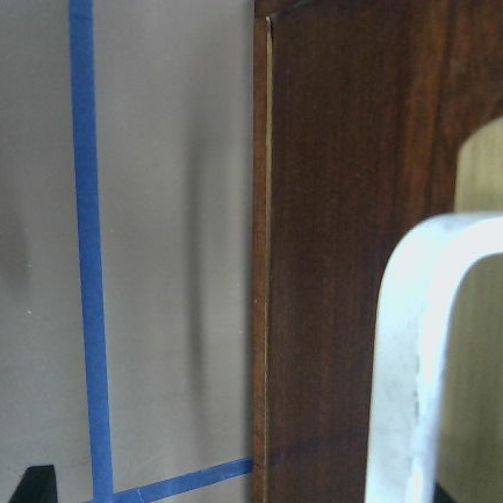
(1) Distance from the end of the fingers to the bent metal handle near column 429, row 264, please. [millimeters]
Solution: 84
